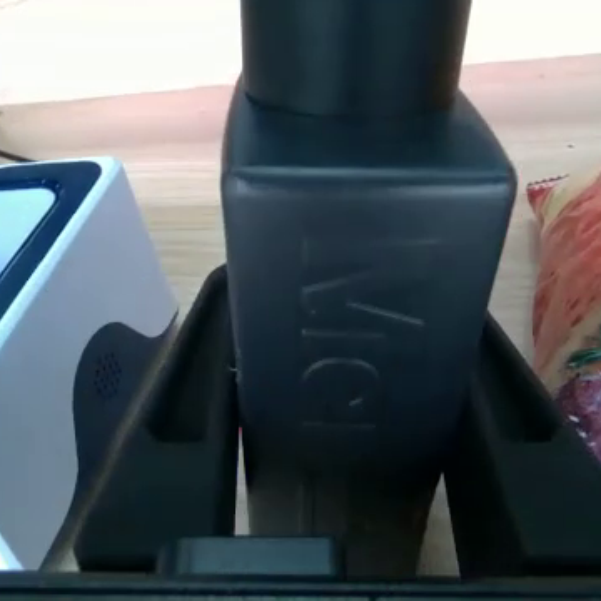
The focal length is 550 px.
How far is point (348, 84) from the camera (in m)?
0.066
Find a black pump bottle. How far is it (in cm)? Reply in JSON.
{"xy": [368, 174], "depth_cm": 6.2}
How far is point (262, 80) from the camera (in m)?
0.070
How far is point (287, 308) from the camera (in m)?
0.072
